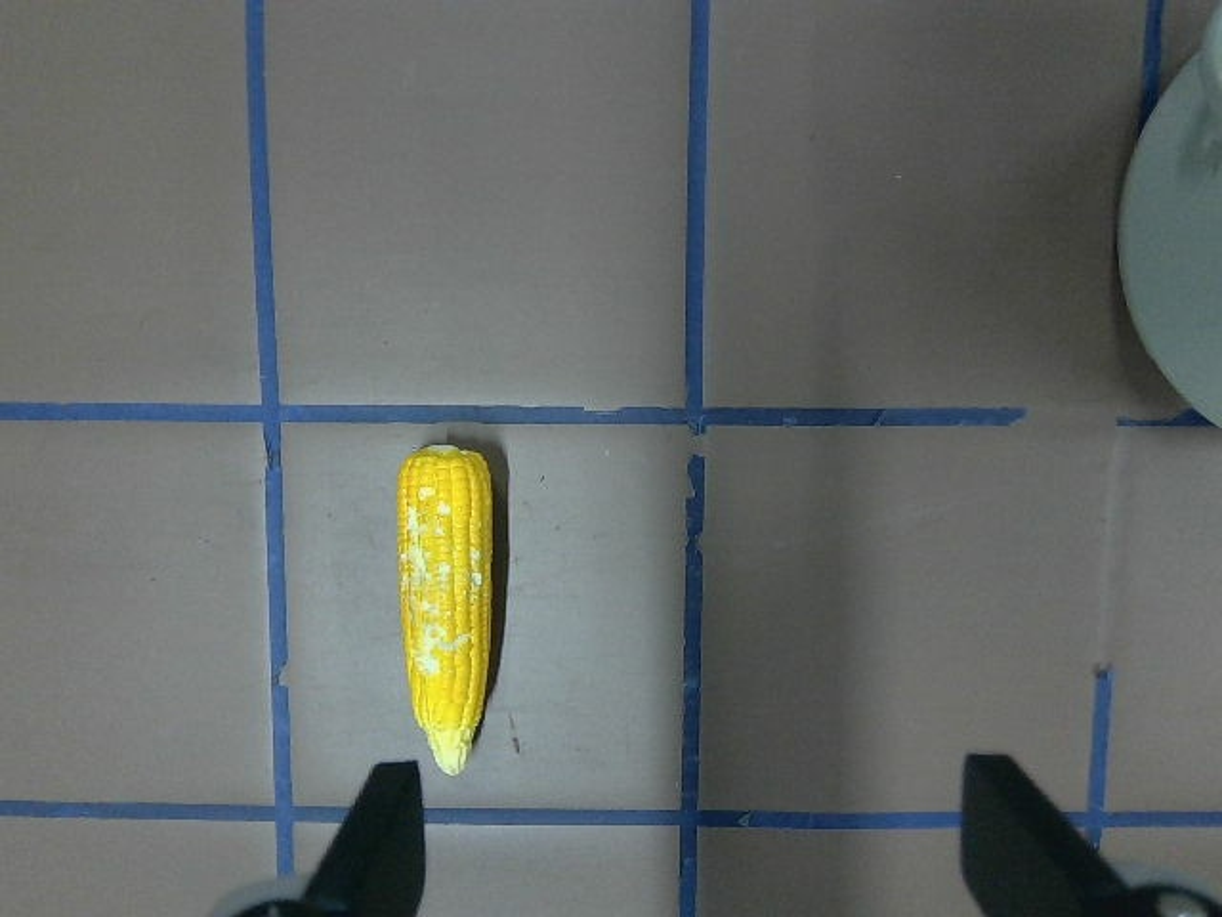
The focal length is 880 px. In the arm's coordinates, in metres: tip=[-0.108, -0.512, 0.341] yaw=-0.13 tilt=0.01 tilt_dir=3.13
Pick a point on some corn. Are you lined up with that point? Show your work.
Corn: at (443, 478)
Spot straight below the gripper: (643, 499)
Error right in the image ≈ -0.105 m
Error up in the image ≈ 0.018 m
Image right, in the arm's axes = (cos(yaw), sin(yaw)) = (cos(-0.13), sin(-0.13)) = (0.992, -0.130)
Image up, in the arm's axes = (-sin(yaw), cos(yaw)) = (0.130, 0.992)
Move = error right × image right + error up × image up = -0.105 × (0.992, -0.130) + 0.018 × (0.130, 0.992) = (-0.102, 0.032) m
New position = tip + move = (-0.108, -0.512) + (-0.102, 0.032) = (-0.210, -0.480) m
Distance to move = √((-0.102)² + 0.032²) = 0.107 m
Lined up (within 0.02 m)? 0.107 ≥ 0.02, so no
